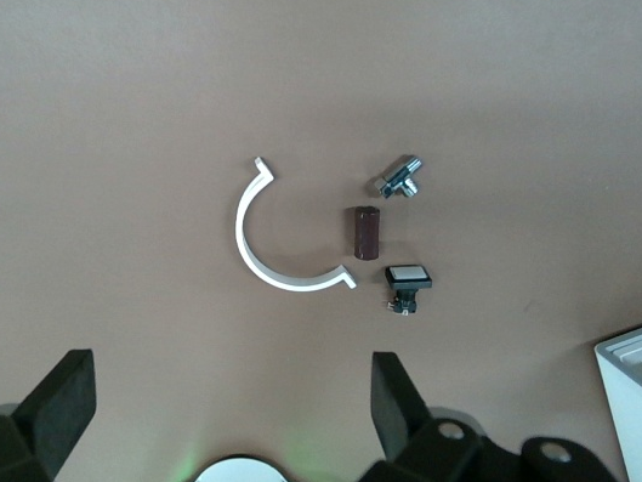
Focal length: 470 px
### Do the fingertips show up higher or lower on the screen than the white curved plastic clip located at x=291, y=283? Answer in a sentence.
In the photo, the fingertips appear lower than the white curved plastic clip located at x=291, y=283.

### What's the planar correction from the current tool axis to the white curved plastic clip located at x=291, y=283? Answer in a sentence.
It's 1.8 inches to the right and 3.1 inches down in the gripper's frame.

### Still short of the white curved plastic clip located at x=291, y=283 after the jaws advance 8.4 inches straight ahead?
yes

